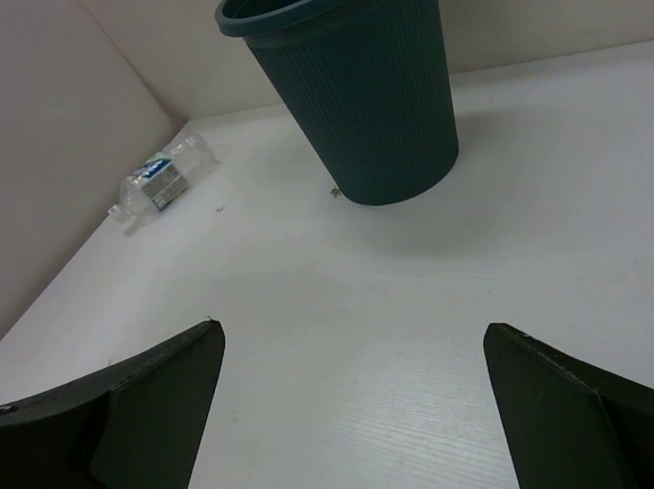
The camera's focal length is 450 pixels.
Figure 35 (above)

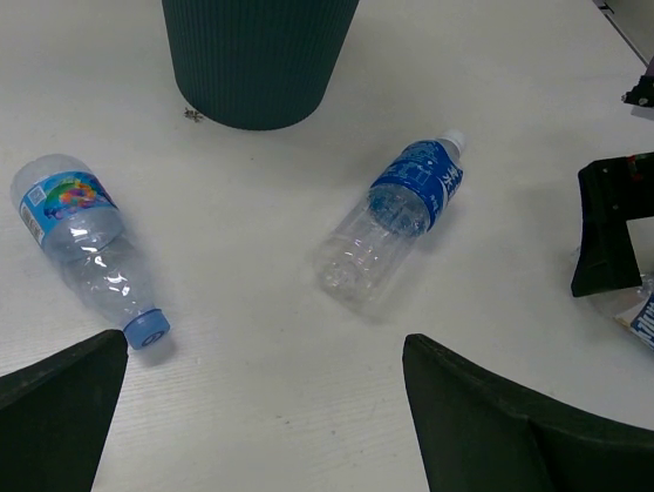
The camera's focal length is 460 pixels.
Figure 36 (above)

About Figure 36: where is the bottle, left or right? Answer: left
